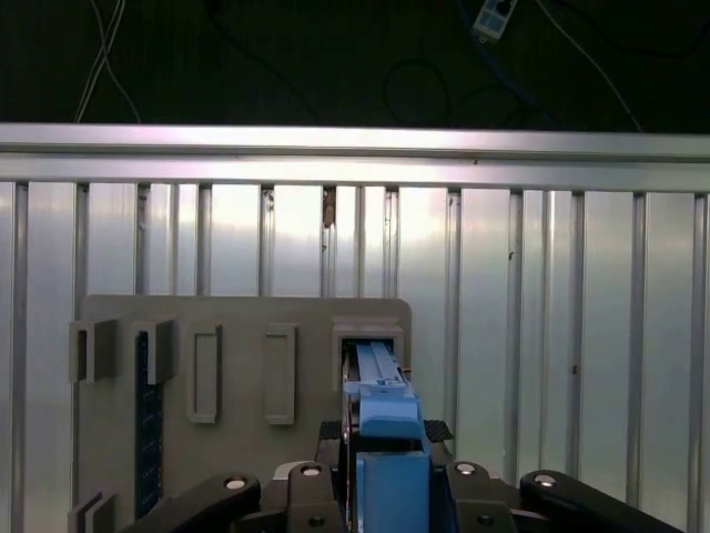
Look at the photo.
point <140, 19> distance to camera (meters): 1.119
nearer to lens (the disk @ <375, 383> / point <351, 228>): disk @ <375, 383>
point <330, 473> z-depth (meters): 0.109
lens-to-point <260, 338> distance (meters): 0.273
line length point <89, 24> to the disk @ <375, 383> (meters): 1.363
